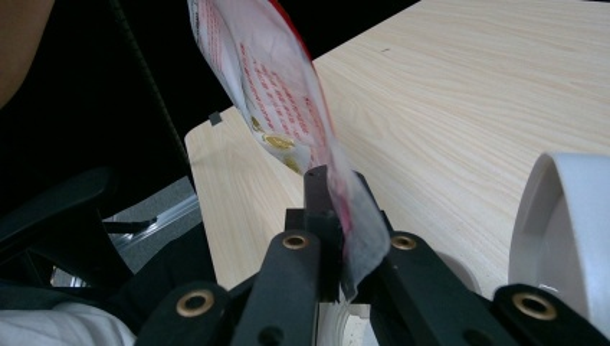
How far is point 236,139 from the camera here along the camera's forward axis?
49.7 cm

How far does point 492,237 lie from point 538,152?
10.5cm

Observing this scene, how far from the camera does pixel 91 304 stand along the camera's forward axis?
0.39 m

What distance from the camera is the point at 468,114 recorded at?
0.35 meters

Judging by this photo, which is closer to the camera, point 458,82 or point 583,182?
point 583,182

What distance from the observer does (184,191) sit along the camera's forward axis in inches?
59.00

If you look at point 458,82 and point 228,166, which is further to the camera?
point 228,166

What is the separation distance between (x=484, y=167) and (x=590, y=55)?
205 mm

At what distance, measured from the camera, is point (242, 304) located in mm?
65

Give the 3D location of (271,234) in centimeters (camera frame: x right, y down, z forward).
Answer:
(-3.5, 6.5, 33.2)

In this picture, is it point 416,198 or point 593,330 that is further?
point 416,198

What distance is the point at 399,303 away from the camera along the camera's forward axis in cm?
6.2

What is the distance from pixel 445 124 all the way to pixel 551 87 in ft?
0.38

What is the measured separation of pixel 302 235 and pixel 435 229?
22.6cm

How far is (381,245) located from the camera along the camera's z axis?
0.07m

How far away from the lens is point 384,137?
376 millimetres

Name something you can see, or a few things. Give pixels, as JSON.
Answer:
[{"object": "film", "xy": [288, 108]}]

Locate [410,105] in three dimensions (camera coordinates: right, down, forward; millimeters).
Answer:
(136, -85, 400)
